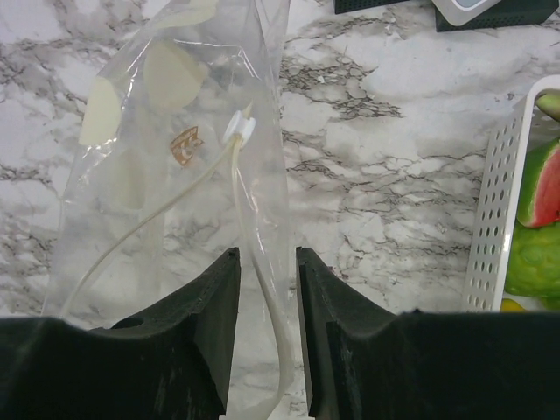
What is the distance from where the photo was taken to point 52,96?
0.399 metres

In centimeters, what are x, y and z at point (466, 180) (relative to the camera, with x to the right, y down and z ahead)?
(17.8, -3.1, 33.0)

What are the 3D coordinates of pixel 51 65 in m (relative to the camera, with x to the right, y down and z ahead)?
(-0.275, -0.175, 0.402)

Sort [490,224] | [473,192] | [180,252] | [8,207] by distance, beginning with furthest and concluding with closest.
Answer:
[8,207] > [180,252] > [473,192] > [490,224]

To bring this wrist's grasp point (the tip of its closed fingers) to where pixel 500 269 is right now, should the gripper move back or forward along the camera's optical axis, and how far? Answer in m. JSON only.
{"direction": "forward", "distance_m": 0.094}

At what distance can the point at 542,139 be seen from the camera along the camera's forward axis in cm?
26.2

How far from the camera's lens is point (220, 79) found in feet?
1.208

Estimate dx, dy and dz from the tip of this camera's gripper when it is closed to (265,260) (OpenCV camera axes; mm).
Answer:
(-11, 29, 198)

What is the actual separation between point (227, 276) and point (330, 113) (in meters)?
0.276

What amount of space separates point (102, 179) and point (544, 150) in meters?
0.418

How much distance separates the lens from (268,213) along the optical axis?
1.152 ft

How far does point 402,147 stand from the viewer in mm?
340

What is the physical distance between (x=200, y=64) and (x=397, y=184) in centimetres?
24.5

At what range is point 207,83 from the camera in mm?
370

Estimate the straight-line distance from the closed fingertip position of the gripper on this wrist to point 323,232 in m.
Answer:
0.201

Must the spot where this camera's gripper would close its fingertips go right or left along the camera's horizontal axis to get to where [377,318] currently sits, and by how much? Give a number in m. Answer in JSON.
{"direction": "right", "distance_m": 0.026}

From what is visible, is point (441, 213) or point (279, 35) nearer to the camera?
point (441, 213)

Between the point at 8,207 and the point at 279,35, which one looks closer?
the point at 279,35

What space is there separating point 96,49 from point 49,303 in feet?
0.970

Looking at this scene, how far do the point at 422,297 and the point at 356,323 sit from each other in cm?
28.9

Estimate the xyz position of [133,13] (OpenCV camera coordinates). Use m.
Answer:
(-0.173, -0.230, 0.392)

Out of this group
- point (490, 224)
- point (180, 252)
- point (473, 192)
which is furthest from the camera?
point (180, 252)

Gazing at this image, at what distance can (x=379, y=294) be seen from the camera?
0.333 m

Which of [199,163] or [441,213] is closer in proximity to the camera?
[441,213]

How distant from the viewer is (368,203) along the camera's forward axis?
341 millimetres

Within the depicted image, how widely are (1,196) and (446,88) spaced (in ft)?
1.668

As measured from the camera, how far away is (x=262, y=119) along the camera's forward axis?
1.180 ft
